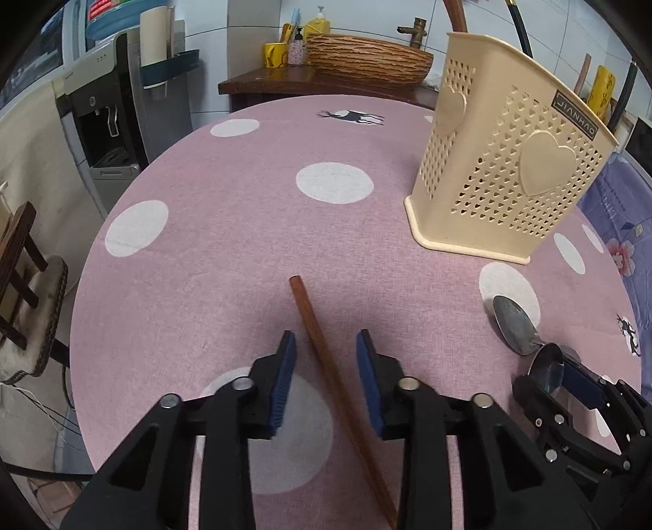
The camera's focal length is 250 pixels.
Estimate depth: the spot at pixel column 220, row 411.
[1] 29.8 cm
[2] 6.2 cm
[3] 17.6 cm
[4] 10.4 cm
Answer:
[2] 6.2 cm
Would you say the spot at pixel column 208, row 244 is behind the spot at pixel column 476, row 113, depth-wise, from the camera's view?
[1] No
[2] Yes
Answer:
[2] Yes
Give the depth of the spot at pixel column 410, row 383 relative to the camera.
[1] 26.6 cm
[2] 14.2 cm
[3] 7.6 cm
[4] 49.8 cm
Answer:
[3] 7.6 cm
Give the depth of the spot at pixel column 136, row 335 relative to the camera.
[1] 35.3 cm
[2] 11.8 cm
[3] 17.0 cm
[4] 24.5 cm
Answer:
[2] 11.8 cm
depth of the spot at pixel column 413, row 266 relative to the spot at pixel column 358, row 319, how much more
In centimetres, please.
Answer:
2.7 cm.
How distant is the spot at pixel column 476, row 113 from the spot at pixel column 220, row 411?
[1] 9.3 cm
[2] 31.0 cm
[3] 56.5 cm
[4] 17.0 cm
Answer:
[4] 17.0 cm
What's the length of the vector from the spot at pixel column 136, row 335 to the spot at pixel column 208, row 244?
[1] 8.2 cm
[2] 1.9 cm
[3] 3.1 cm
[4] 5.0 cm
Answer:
[1] 8.2 cm
